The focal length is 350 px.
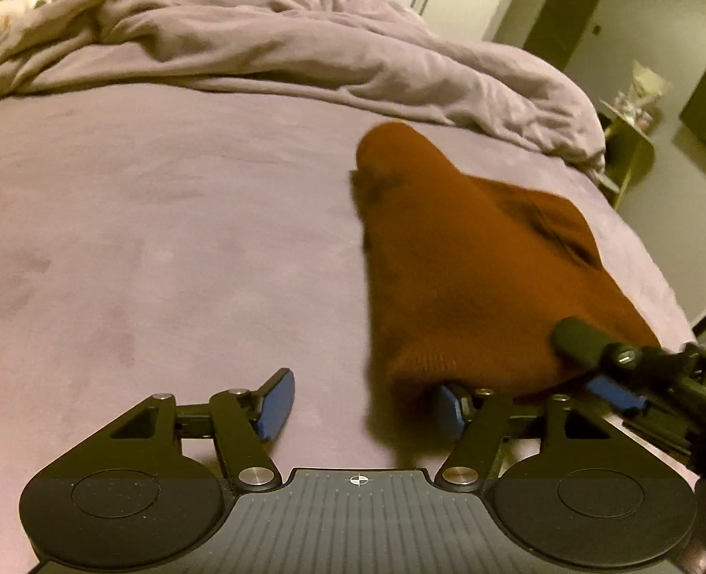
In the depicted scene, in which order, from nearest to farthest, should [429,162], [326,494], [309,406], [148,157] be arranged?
1. [326,494]
2. [309,406]
3. [429,162]
4. [148,157]

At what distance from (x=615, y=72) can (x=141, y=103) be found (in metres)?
2.87

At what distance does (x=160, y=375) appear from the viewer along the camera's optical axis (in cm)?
15.0

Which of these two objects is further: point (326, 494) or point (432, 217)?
point (432, 217)

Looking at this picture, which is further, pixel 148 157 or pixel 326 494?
pixel 148 157

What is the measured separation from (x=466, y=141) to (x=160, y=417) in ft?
1.75

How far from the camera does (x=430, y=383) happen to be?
0.12 metres

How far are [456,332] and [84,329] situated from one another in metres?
0.20

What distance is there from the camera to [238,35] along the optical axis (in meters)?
0.38

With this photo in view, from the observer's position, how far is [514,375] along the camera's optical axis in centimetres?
12.4

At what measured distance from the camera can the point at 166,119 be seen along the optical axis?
1.047ft

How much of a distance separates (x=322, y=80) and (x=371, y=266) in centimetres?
36.2

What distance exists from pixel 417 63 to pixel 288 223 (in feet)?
1.31

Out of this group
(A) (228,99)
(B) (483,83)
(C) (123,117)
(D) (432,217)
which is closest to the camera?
(D) (432,217)

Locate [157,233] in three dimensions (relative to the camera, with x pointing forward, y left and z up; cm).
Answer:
(21.2, 13.8, 3.8)

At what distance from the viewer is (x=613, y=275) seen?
1.165 ft

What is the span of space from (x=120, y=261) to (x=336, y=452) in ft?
0.58

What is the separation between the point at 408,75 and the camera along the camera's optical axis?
0.45 meters

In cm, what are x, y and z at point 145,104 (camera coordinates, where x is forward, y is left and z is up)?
(33.5, 26.6, 23.4)

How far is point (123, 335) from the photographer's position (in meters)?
0.16

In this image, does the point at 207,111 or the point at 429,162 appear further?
the point at 207,111

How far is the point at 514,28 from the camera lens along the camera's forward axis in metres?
2.59

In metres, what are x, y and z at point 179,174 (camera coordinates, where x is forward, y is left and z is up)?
(0.262, 0.151, 0.099)
